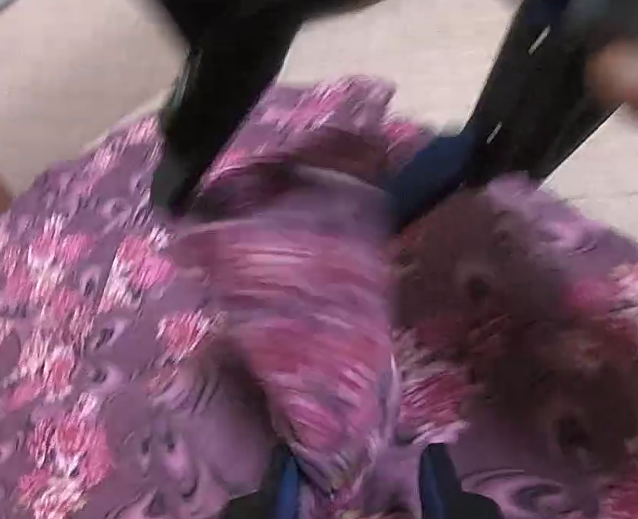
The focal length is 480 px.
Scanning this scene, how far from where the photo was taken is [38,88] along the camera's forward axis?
46.0 centimetres

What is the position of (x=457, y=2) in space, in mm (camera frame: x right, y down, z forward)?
(136, -275, 436)

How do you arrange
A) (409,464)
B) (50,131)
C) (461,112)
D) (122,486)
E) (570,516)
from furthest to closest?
(50,131), (461,112), (122,486), (409,464), (570,516)

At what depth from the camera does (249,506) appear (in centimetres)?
9.0

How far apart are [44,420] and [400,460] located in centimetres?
18.9

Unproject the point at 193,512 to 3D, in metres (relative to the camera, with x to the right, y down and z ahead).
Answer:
(-0.051, 0.095, 0.162)

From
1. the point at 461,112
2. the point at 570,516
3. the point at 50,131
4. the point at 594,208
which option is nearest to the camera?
the point at 570,516

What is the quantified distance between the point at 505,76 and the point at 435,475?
0.11 m

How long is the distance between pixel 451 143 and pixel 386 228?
37 millimetres

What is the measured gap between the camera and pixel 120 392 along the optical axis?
21.4 centimetres

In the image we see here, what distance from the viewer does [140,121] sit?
16.51 inches

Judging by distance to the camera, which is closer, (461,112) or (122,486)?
(122,486)

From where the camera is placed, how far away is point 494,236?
0.19 m

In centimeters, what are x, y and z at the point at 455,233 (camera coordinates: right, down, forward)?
(5.9, -1.2, 20.4)

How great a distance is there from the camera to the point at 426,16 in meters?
0.43

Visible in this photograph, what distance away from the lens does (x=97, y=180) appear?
351mm

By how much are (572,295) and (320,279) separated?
0.318 ft

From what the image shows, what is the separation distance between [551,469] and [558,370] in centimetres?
3.6

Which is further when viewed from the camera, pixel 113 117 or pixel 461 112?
pixel 113 117

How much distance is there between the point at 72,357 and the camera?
9.44 inches

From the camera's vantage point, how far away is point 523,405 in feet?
0.48

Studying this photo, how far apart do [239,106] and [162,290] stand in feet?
0.55

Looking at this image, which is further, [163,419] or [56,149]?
[56,149]
